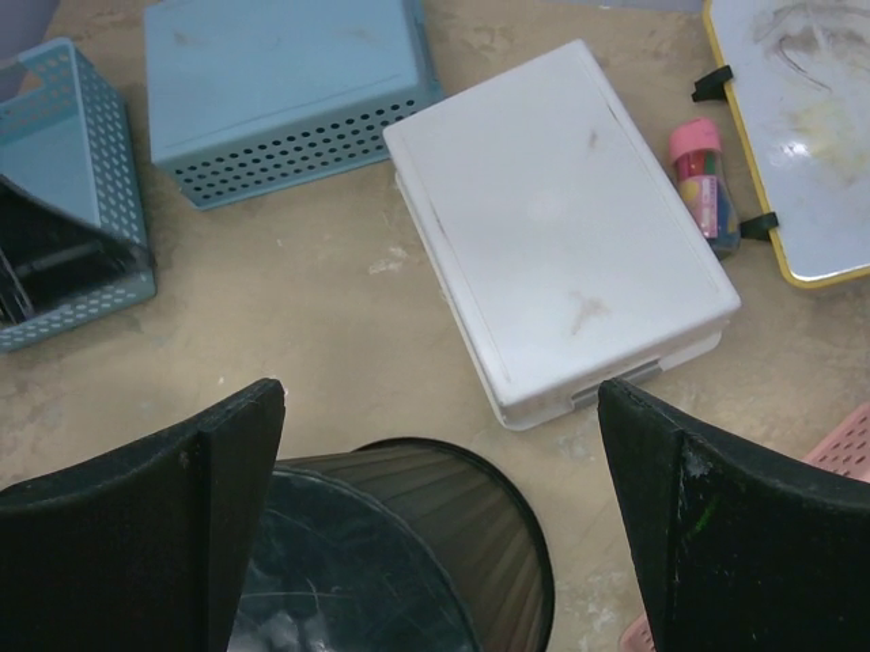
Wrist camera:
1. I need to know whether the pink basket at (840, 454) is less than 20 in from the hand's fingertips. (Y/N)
Y
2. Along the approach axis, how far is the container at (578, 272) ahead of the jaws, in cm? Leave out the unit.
20.8
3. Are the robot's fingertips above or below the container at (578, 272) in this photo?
below
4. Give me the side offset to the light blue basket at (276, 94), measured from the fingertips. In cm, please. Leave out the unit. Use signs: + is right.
-15.5
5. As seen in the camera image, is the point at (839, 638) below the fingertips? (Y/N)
Y
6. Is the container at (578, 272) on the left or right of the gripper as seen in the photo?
right
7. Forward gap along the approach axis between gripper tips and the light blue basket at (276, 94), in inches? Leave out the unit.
15.8
